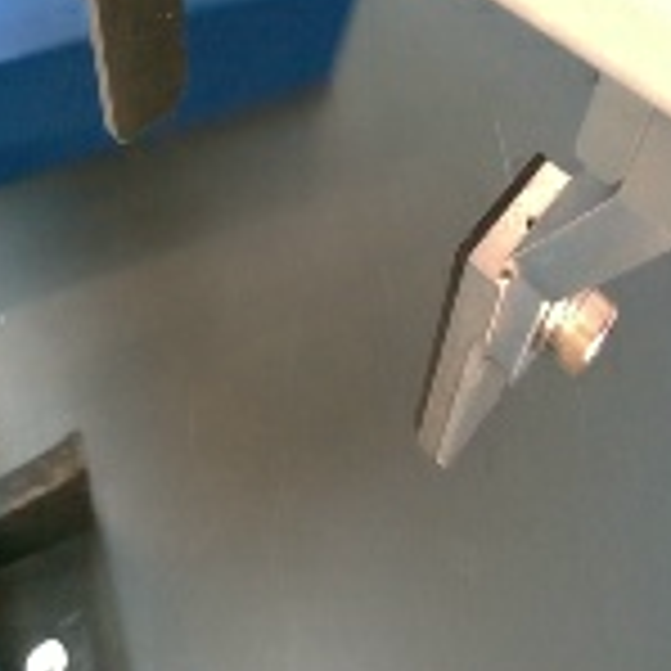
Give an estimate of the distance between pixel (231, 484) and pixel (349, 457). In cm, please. 4.2cm.
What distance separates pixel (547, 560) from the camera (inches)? 10.0in.
